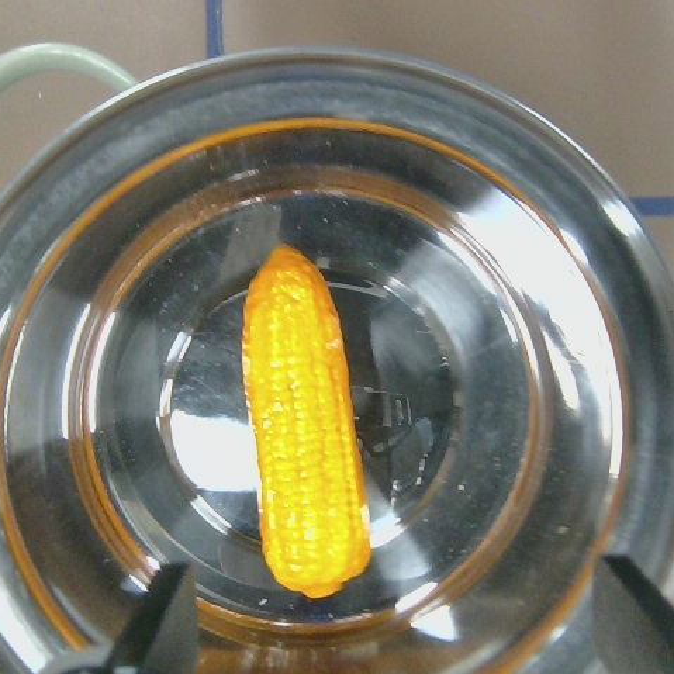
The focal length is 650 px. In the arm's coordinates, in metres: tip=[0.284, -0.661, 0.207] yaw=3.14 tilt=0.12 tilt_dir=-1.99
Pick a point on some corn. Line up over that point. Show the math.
Corn: pixel (304, 436)
Going straight down, the gripper lands at: (358, 487)
Offset right in the picture ≈ -0.022 m
Offset up in the picture ≈ 0.022 m
Picture right, in the arm's axes = (cos(yaw), sin(yaw)) = (cos(3.14), sin(3.14)) = (-1.000, 0.002)
Picture up, in the arm's axes = (-sin(yaw), cos(yaw)) = (-0.002, -1.000)
Move = offset right * picture right + offset up * picture up = -0.022 * (-1.000, 0.002) + 0.022 * (-0.002, -1.000) = (0.022, -0.022) m
Target = tip + move = (0.284, -0.661) + (0.022, -0.022) = (0.306, -0.683) m
Distance to move = sqrt(0.022^2 + (-0.022)^2) = 0.031 m
Lined up already (within 0.02 m)? 0.031 >= 0.02, so no
